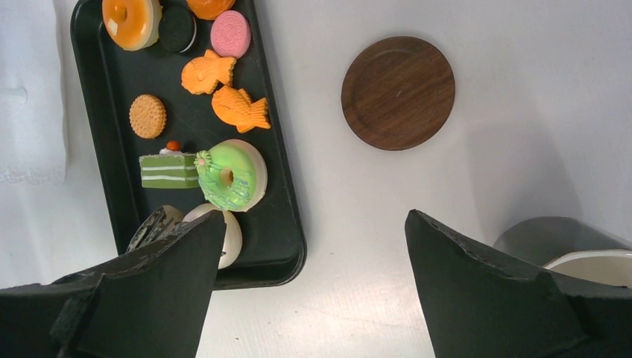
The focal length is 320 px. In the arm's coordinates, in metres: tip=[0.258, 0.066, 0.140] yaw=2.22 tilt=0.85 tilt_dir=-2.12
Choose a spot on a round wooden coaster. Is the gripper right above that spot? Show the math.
Round wooden coaster: at (398, 85)
Where the gripper would land: (375, 181)
Offset right in the image ≈ 0.018 m
Offset up in the image ≈ 0.078 m
Image right, in the arm's axes = (cos(yaw), sin(yaw)) = (cos(2.22), sin(2.22)) = (-0.605, 0.797)
Image up, in the arm's axes = (-sin(yaw), cos(yaw)) = (-0.797, -0.605)
Move = offset right × image right + offset up × image up = 0.018 × (-0.605, 0.797) + 0.078 × (-0.797, -0.605) = (-0.073, -0.033) m
Goal = tip + move = (0.258, 0.066) + (-0.073, -0.033) = (0.185, 0.033) m
Distance to move = √((-0.073)² + (-0.033)²) = 0.080 m
Lined up (within 0.02 m)? 0.080 ≥ 0.02, so no
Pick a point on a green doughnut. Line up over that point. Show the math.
Green doughnut: at (226, 165)
Where the gripper would land: (375, 181)
Offset right in the image ≈ -0.129 m
Offset up in the image ≈ 0.012 m
Image right, in the arm's axes = (cos(yaw), sin(yaw)) = (cos(2.22), sin(2.22)) = (-0.605, 0.797)
Image up, in the arm's axes = (-sin(yaw), cos(yaw)) = (-0.797, -0.605)
Move = offset right × image right + offset up × image up = -0.129 × (-0.605, 0.797) + 0.012 × (-0.797, -0.605) = (0.068, -0.110) m
Goal = tip + move = (0.258, 0.066) + (0.068, -0.110) = (0.326, -0.044) m
Distance to move = √(0.068² + (-0.110)²) = 0.129 m
Lined up before moving (within 0.02 m)? 0.129 ≥ 0.02, so no
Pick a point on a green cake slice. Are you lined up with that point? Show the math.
Green cake slice: at (168, 169)
Where the gripper would land: (375, 181)
Offset right in the image ≈ -0.201 m
Offset up in the image ≈ 0.006 m
Image right, in the arm's axes = (cos(yaw), sin(yaw)) = (cos(2.22), sin(2.22)) = (-0.605, 0.797)
Image up, in the arm's axes = (-sin(yaw), cos(yaw)) = (-0.797, -0.605)
Move = offset right × image right + offset up × image up = -0.201 × (-0.605, 0.797) + 0.006 × (-0.797, -0.605) = (0.117, -0.164) m
Goal = tip + move = (0.258, 0.066) + (0.117, -0.164) = (0.375, -0.098) m
Distance to move = √(0.117² + (-0.164)²) = 0.201 m
Lined up (within 0.02 m)? 0.201 ≥ 0.02, so no
